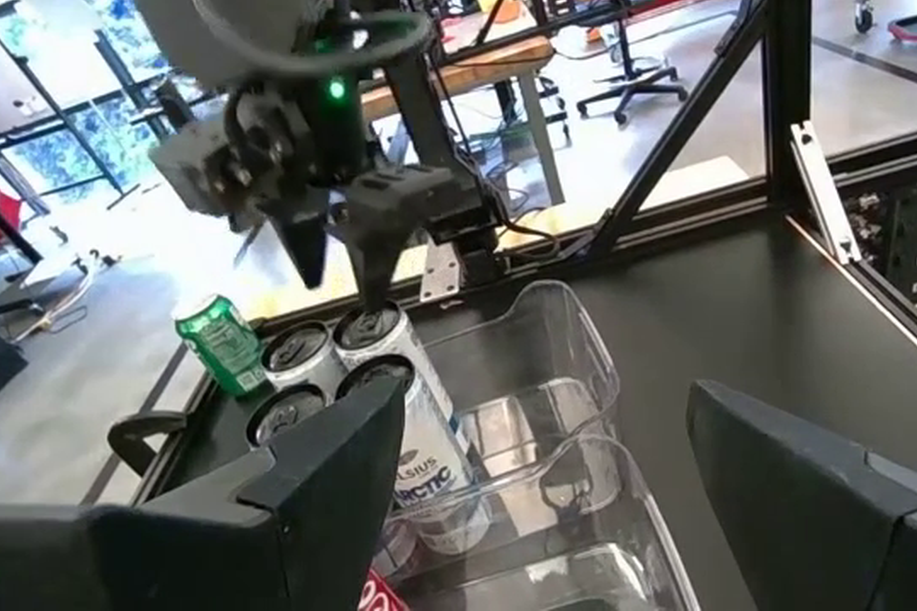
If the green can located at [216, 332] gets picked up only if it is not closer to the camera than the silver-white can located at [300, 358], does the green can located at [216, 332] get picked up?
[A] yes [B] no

A

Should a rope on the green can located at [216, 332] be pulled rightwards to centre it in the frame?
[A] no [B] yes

B

